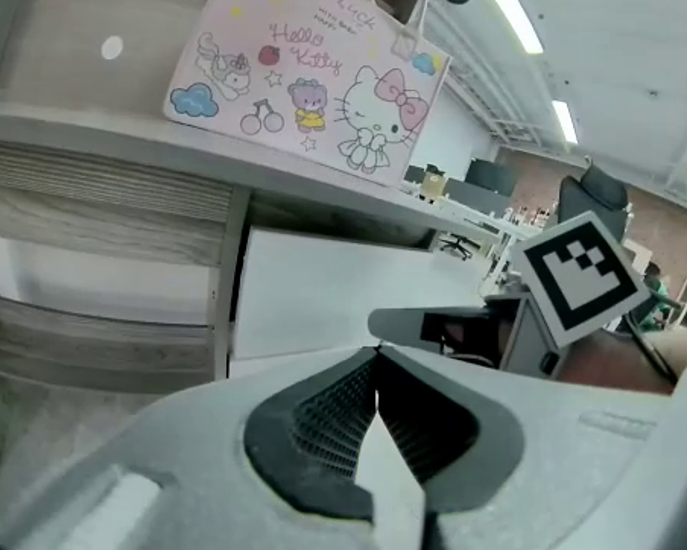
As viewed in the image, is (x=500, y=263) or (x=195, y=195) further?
(x=500, y=263)

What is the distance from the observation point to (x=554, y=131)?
8.466ft

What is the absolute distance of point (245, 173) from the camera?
10.0 centimetres

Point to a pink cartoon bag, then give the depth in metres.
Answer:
(310, 79), 0.231 metres

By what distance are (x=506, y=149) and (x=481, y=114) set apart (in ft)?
3.993

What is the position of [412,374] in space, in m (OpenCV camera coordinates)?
(0.024, 0.038, 0.081)

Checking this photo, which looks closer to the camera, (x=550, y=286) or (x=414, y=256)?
(x=550, y=286)

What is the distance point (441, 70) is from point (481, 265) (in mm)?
3723

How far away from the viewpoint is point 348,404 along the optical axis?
0.089 metres

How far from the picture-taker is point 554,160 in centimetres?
308.4

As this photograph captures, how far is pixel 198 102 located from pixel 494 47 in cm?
359.6

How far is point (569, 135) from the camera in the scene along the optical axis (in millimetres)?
2088

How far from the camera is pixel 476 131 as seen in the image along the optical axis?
3.611 m

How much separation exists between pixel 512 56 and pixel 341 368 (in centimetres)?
378.5

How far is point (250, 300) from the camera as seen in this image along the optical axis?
0.610 feet

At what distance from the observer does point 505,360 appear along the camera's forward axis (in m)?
0.103

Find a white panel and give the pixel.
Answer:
(332, 292)

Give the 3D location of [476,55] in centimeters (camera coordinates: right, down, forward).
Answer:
(164.2, -283.1, 180.3)

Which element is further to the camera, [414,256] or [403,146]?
[403,146]
